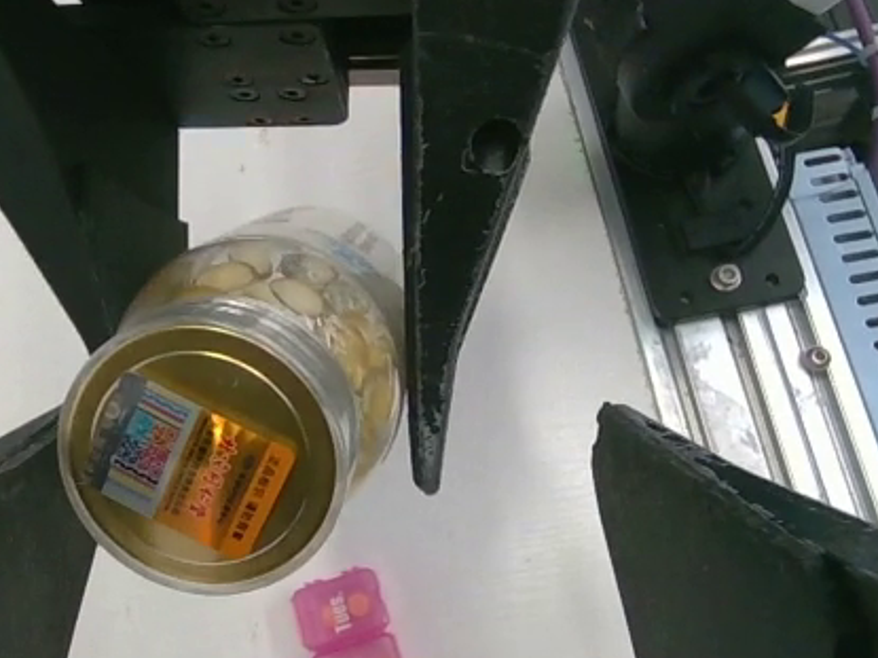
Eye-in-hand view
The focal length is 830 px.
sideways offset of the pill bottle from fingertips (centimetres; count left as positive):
1.4
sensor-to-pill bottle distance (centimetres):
11.1
